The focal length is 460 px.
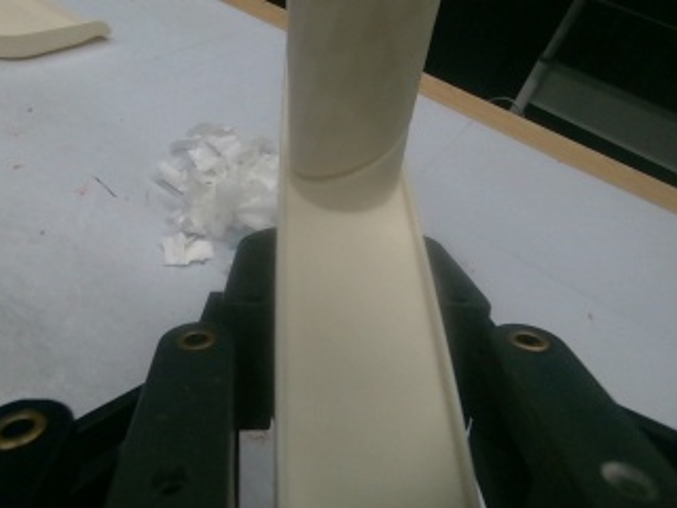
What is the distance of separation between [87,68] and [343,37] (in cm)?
34.7

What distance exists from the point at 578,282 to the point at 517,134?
0.704ft

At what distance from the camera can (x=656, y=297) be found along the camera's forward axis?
305 millimetres

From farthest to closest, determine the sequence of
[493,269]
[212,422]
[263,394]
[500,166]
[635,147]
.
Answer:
[635,147]
[500,166]
[493,269]
[263,394]
[212,422]

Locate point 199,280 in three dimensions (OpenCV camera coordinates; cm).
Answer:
(-7.0, 1.3, 22.7)

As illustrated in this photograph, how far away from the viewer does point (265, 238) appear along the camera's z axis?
0.105 metres

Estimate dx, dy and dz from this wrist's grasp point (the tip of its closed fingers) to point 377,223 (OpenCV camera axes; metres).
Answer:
(0.009, -0.013, -0.019)

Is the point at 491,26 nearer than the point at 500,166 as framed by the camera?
No

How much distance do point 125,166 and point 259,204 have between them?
88 millimetres

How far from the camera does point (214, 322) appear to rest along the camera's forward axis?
81 mm

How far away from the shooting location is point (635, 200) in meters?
0.384

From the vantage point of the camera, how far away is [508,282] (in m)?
0.283

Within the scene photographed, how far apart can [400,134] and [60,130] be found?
27.6cm

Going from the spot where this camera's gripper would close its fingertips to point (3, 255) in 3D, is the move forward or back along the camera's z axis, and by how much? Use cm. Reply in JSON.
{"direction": "forward", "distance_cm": 9.7}

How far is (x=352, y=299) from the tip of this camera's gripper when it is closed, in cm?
3.1

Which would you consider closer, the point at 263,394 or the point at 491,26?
the point at 263,394

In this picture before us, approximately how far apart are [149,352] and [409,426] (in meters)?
0.158

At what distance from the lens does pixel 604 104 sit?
1.483 meters

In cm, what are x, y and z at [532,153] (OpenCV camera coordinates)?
(16.2, -8.4, 40.1)

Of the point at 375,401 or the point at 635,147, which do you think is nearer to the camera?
the point at 375,401

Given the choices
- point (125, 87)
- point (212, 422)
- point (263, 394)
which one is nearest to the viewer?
point (212, 422)

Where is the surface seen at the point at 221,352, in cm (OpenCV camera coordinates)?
(-1.8, 1.5, 6.8)

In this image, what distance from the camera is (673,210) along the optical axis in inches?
16.77

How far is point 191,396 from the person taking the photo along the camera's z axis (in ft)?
0.193

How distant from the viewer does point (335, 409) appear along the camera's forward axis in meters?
0.069

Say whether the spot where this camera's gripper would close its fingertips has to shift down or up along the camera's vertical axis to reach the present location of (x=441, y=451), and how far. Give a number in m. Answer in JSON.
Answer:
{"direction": "down", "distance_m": 0.022}

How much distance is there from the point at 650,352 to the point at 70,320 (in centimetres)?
30.2
